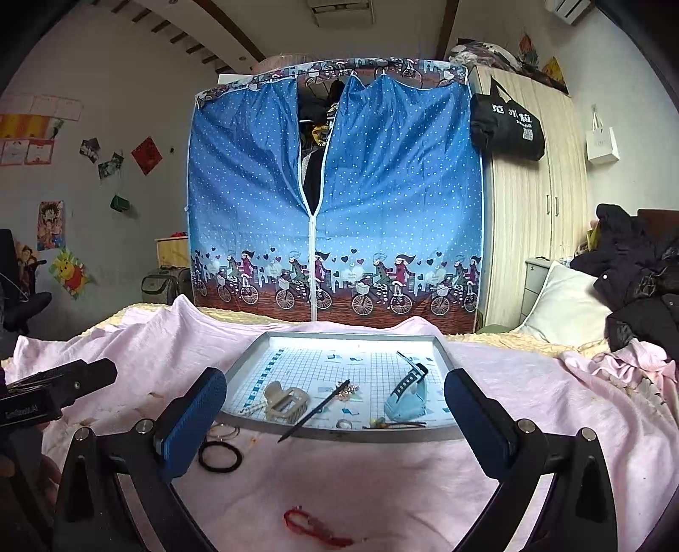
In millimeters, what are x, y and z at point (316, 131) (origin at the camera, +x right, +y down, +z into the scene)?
(-91, -792, 1077)

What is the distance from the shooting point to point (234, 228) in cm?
120.1

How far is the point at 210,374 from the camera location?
0.094 m

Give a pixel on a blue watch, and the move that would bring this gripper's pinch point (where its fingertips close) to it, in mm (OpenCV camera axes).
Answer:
(408,397), offset (94, 96, 184)

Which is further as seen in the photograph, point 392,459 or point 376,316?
point 376,316

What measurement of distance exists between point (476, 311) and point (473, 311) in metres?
0.023

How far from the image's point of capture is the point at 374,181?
105.7cm

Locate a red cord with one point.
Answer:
(316, 525)

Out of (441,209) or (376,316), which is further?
(376,316)

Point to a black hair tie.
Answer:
[221, 457]

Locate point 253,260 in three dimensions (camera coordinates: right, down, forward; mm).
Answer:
(-397, -173, 1213)

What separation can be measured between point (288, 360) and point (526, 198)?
49.49 inches

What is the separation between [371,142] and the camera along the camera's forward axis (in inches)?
39.71

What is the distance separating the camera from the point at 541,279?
0.902 metres

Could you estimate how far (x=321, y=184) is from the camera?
110.6 cm

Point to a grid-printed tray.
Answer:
(439, 349)

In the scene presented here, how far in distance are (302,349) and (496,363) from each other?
390 millimetres

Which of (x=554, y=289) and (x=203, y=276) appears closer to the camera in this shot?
(x=554, y=289)

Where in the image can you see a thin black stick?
(316, 410)

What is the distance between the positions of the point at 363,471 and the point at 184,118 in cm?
351.3

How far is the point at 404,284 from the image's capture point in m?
1.094

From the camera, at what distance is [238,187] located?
1.162m
